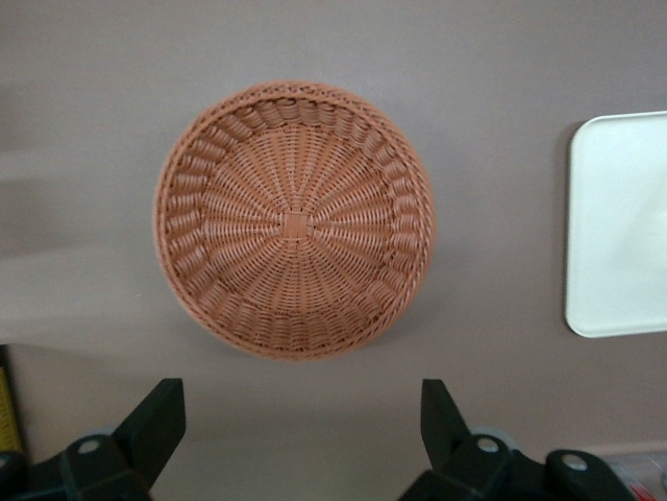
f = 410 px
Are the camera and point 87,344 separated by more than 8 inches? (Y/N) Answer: Y
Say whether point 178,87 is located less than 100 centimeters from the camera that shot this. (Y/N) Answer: Y
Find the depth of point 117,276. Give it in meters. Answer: 0.480 meters
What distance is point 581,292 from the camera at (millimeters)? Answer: 499 millimeters
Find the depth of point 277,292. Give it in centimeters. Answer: 47.7 centimeters
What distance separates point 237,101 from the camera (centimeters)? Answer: 39.2 centimeters
